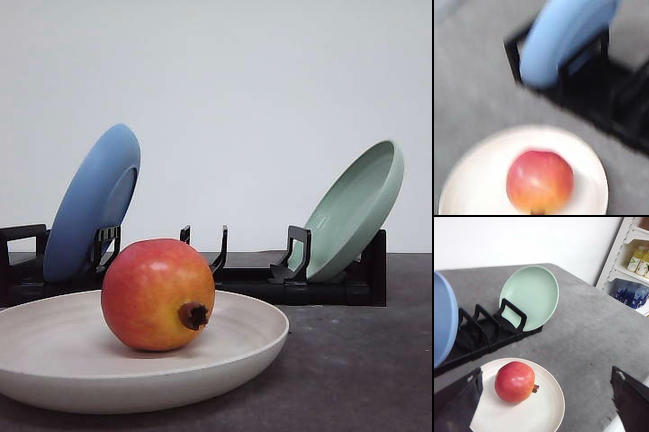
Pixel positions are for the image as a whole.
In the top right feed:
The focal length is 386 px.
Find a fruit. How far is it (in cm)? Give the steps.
Position in the image: (539, 182)
Edges: (513, 161), (566, 205)
Size in the image = sqrt((566 - 513)**2 + (205 - 161)**2) = 69 px
Actual size ~ 8.0 cm
Depth = focal length * actual size / size in the image = 386 * 8.0 / 69 = 44.8 cm
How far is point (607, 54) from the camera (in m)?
0.607
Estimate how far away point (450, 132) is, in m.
0.575
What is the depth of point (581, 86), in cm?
58.5
